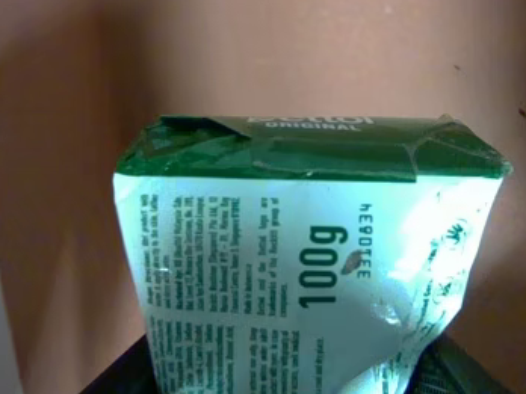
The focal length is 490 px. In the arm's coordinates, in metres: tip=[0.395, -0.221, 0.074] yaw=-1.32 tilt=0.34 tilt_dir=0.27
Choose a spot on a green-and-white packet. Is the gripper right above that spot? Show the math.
Green-and-white packet: pixel (313, 272)
Spot straight below the gripper: (293, 342)
Offset right in the picture ≈ 0.004 m
Offset up in the picture ≈ 0.022 m
Picture right, in the arm's axes = (cos(yaw), sin(yaw)) = (cos(-1.32), sin(-1.32)) = (0.248, -0.969)
Picture up, in the arm's axes = (-sin(yaw), cos(yaw)) = (0.969, 0.248)
Move = offset right * picture right + offset up * picture up = 0.004 * (0.248, -0.969) + 0.022 * (0.969, 0.248) = (0.022, 0.002) m
Goal = tip + move = (0.395, -0.221) + (0.022, 0.002) = (0.417, -0.219) m
Length of the move = sqrt(0.022^2 + 0.002^2) = 0.022 m
Lined up (within 0.02 m)? 0.022 >= 0.02, so no
